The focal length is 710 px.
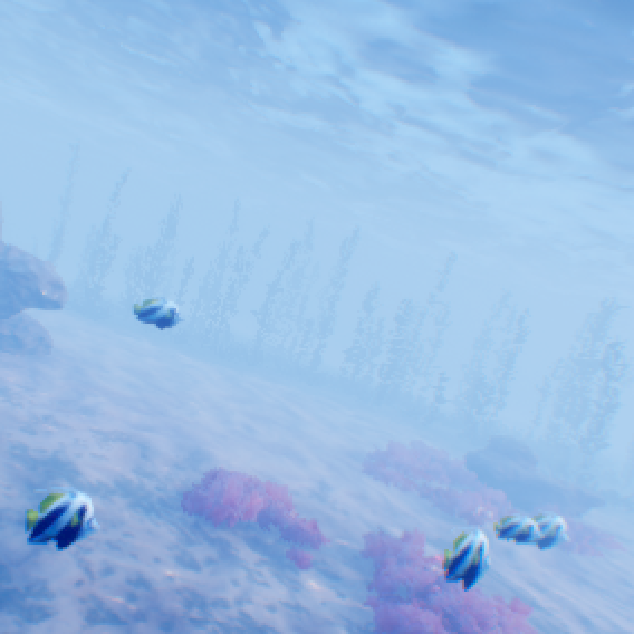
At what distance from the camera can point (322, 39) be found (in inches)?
997

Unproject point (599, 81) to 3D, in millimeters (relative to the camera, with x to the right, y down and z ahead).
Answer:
(8022, -6833, 22788)

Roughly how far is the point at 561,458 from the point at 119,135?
4454 centimetres

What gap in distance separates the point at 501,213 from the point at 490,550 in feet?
108

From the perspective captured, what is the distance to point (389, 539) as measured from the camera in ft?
42.1

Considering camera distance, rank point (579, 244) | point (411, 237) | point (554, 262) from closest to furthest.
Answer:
point (579, 244) → point (554, 262) → point (411, 237)

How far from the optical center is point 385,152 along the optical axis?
129 ft

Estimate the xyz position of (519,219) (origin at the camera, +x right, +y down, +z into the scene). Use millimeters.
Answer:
(12070, -5893, 47025)

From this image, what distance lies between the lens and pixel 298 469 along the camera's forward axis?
17.7 meters

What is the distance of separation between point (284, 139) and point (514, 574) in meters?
32.8

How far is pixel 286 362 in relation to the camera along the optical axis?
41.4 meters

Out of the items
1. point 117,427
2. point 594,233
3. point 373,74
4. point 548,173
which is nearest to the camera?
point 117,427

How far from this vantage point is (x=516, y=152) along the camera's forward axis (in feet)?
107

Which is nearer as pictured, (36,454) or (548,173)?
(36,454)

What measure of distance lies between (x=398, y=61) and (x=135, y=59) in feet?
50.5

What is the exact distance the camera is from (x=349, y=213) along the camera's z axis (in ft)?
220

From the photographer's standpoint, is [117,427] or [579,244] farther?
[579,244]

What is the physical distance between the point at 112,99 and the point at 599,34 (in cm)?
3424

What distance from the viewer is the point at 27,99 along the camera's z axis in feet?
185

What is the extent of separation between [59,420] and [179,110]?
32808 mm

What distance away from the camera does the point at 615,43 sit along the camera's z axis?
2013 centimetres

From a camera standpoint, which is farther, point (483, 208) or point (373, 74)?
point (483, 208)

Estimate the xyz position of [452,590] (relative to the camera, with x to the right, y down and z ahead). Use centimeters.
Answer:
(194, 411, 1091)
